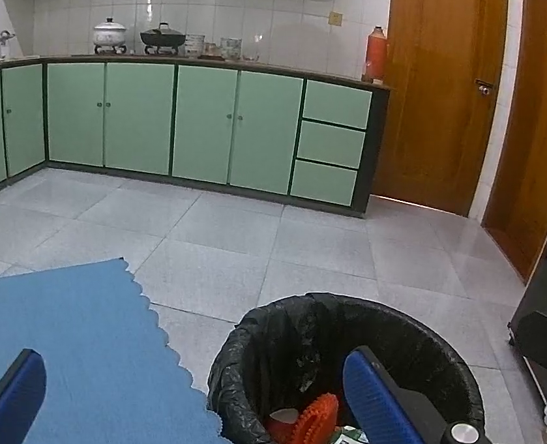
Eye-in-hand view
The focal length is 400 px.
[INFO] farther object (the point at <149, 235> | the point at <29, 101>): The point at <29, 101>
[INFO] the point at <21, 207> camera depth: 1.78 metres
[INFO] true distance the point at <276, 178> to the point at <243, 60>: 0.70 metres
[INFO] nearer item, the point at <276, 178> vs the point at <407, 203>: The point at <276, 178>
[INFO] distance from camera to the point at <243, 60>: 2.16 metres
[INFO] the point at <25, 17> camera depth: 2.29 metres
